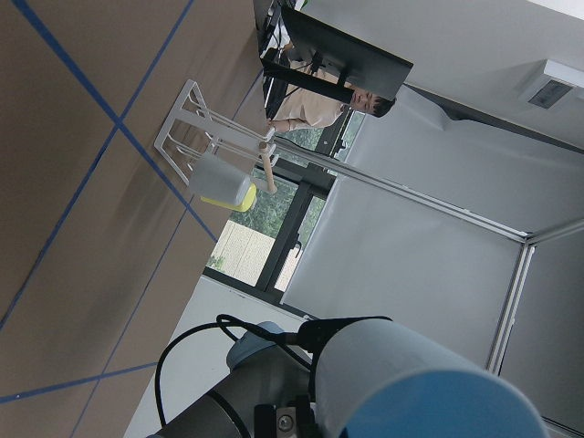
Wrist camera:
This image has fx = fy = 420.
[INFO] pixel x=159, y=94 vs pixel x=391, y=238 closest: pixel x=159, y=94
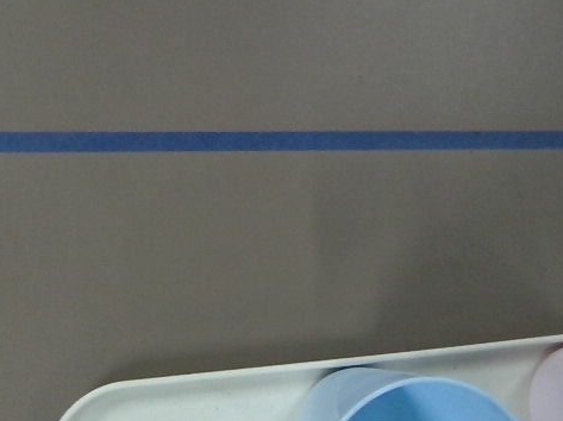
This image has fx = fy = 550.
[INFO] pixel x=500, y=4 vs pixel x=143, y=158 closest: pixel x=143, y=158
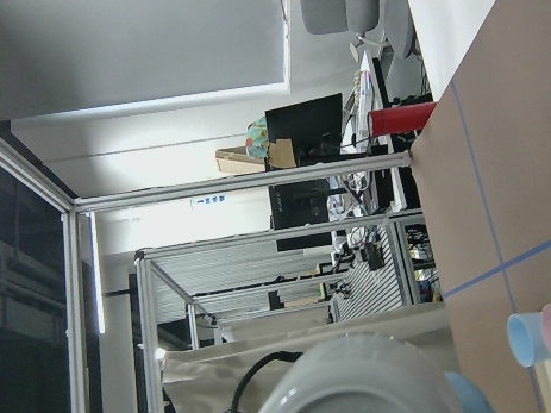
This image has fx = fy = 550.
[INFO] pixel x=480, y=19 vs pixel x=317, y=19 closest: pixel x=480, y=19
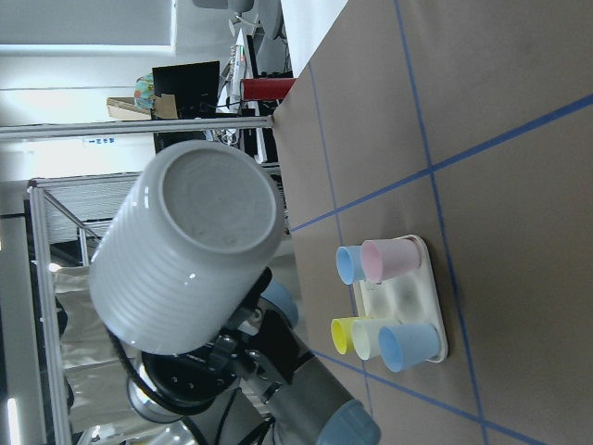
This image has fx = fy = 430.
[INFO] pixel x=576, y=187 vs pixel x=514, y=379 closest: pixel x=576, y=187
